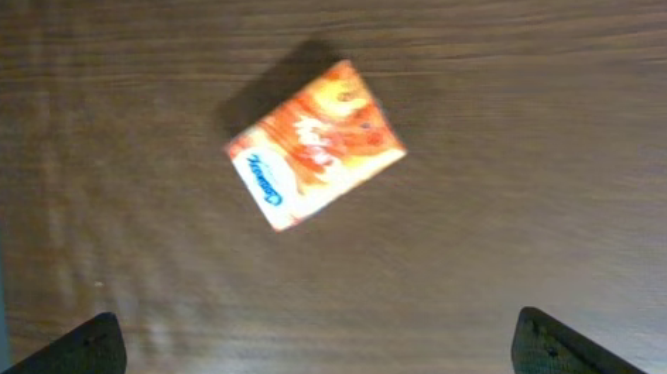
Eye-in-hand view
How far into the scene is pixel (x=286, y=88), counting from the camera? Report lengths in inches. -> I'd estimate 9.6 inches.
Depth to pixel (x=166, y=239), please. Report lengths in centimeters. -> I'd estimate 27.2 centimeters.
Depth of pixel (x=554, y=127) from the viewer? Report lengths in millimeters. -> The camera is 219 millimeters from pixel (x=554, y=127).
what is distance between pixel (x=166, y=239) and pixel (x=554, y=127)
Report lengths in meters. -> 0.220 meters
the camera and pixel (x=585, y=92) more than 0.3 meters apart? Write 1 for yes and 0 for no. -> 0
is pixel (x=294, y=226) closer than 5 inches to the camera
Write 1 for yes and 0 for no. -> 0
